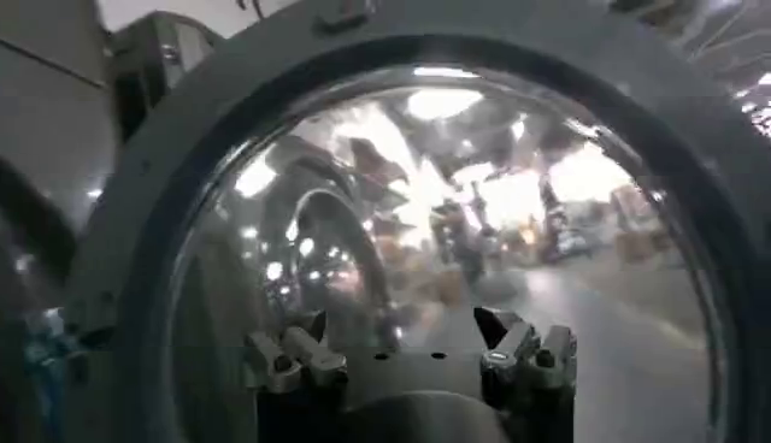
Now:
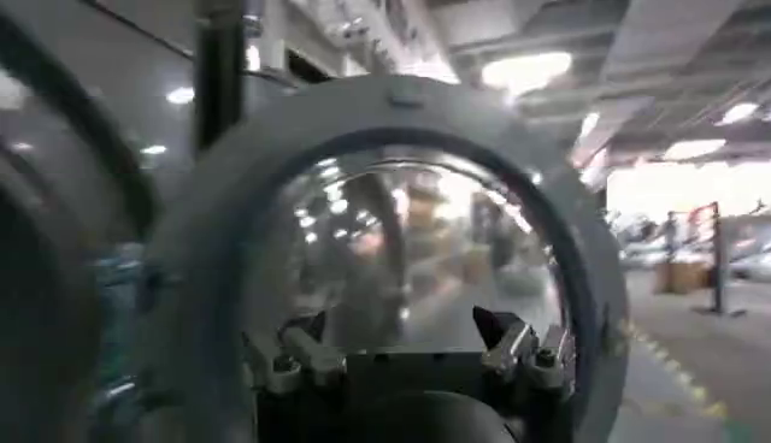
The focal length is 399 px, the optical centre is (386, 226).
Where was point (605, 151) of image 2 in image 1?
[539, 150]
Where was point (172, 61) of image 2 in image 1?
[81, 94]
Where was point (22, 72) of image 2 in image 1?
out of view
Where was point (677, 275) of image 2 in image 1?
[635, 243]
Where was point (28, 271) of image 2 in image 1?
out of view
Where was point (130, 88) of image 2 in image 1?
[31, 123]
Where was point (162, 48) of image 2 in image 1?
[64, 79]
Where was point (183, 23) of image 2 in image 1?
[87, 53]
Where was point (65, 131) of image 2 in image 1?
out of view
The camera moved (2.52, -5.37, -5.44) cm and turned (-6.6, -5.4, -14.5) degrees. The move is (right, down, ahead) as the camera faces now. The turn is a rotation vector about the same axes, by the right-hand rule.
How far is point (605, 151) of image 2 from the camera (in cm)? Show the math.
Same point in image 1: (539, 150)
Lens distortion: small
Corrected for the turn = (539, 150) rotated by (6.6, 5.4, 14.5) degrees = (609, 146)
Disparity in y = 146 - 151 = -5 px, too small to triangulate
Depth by eye ~ 745.8 cm
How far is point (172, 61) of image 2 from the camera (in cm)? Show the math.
Same point in image 1: (81, 94)
Lens distortion: small
Corrected for the turn = (81, 94) rotated by (6.6, 5.4, 14.5) degrees = (169, -17)
Disparity in y = -17 - 61 = -78 px
Pixels from centre = -17 - 226 = -243 px
Depth = (focal length * move down - pixels from centre * move ahead) / disparity = (399 * (-5.37) - (-243) * (-5.44)) / (-78) = (-2142.63 - 1321.92) / (-78) = -3464.55 / (-78) = 44.4 cm
